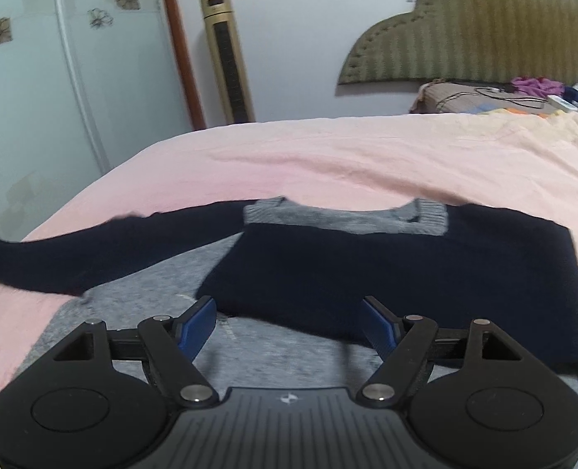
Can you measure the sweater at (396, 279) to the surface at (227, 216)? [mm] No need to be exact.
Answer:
That's roughly 194 millimetres.
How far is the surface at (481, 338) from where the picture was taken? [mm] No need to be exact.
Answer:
Roughly 75 millimetres.
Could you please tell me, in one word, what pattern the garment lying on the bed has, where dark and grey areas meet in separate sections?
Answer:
Colorblock
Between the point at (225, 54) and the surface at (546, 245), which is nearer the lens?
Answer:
The surface at (546, 245), I think.
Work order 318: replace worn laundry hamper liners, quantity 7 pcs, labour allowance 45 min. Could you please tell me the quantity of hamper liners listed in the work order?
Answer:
7 pcs
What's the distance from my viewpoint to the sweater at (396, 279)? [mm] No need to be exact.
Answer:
Roughly 207 millimetres from the viewpoint.
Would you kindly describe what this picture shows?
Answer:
A navy and grey long-sleeved garment lies spread out on a pale pink bed, with black gripper parts in the foreground and a curved headboard-like panel in the background.
